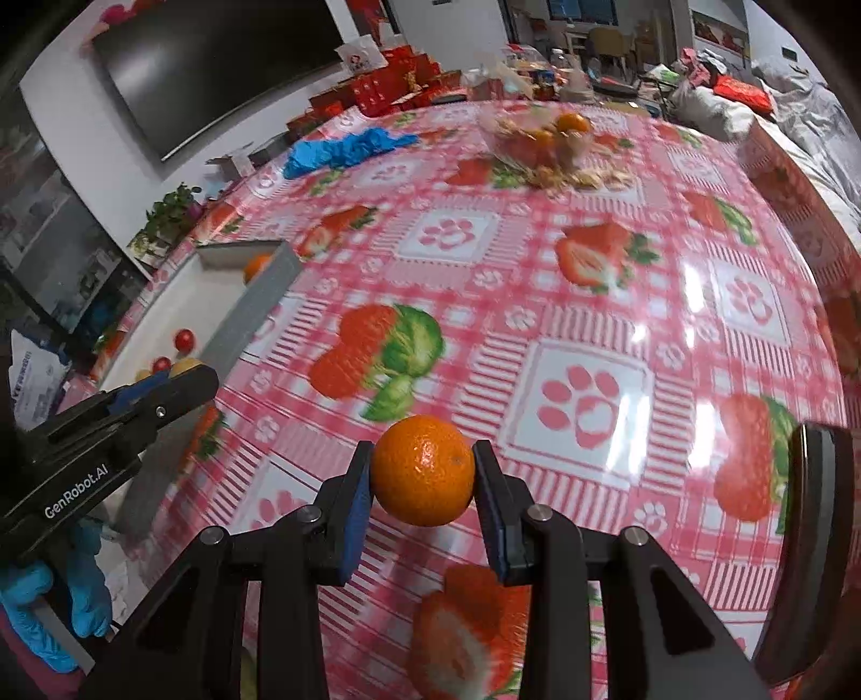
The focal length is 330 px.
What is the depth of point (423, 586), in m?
0.128
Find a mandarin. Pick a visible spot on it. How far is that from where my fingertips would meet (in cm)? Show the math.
Where the fingertips would meet: pixel (424, 459), depth ≈ 12.9 cm
Mandarin: pixel (423, 465), depth ≈ 9.8 cm
Forward = object depth - fingertip depth = 9.8 - 12.9 = -3.1 cm
Right of the fingertips ≈ -0.1 cm
Down from the fingertips ≈ -0.7 cm
Straight-line distance = √(forward² + right² + down²) = √((-3.1)² + (-0.1)² + (-0.7)²) = 3.2 cm
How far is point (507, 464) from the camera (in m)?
0.149
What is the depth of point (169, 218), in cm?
119.5
